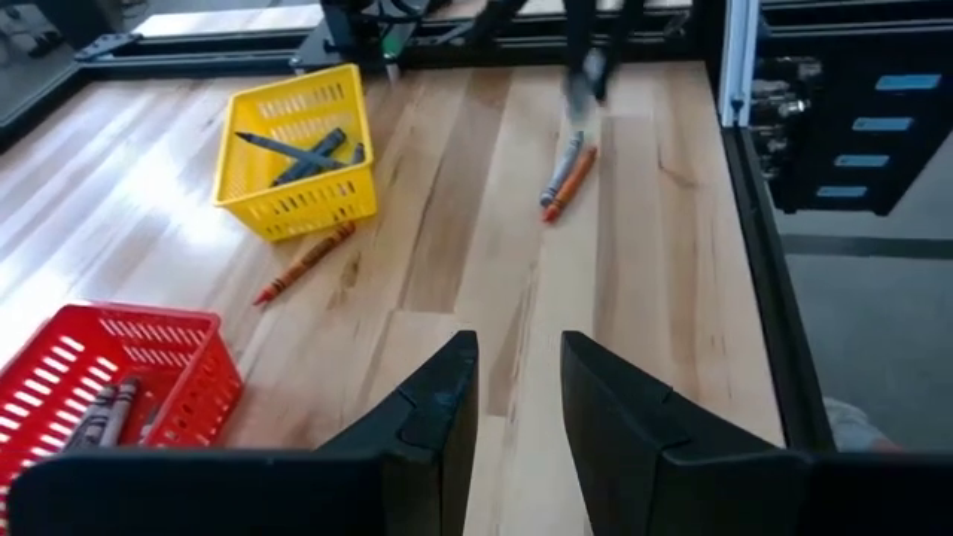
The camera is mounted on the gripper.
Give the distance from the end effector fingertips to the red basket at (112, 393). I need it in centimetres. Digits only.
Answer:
30.8
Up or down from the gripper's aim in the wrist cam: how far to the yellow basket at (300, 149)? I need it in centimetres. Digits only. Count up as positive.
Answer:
1.4
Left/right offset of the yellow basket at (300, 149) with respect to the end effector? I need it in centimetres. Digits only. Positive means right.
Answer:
-16.2
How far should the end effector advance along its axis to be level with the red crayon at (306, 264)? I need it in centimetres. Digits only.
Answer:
23.6
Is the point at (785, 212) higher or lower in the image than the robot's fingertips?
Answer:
Higher.
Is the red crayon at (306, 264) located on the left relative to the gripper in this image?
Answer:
Yes.
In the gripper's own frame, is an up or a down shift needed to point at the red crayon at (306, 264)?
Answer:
down
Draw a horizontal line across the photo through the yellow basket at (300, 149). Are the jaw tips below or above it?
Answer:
Below.
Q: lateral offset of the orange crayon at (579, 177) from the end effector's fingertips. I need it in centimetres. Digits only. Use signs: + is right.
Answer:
6.6
